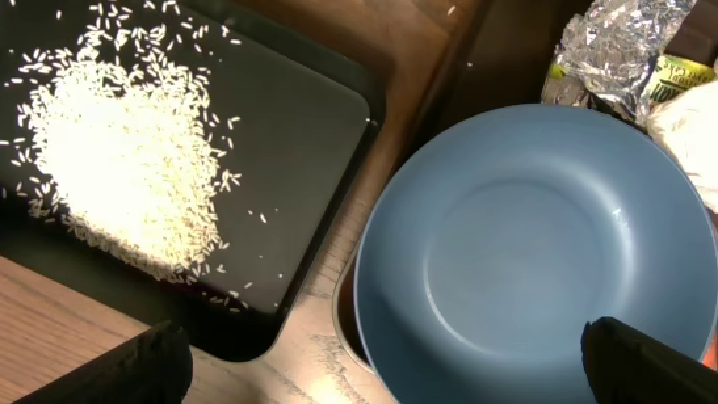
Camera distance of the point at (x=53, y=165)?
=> Around 0.286m.
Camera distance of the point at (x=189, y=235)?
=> Around 0.285m.
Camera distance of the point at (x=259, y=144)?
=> Around 0.277m.
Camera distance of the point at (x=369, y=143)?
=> Around 0.272m.
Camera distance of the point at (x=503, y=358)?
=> Around 0.280m.
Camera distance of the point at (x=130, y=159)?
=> Around 0.282m.
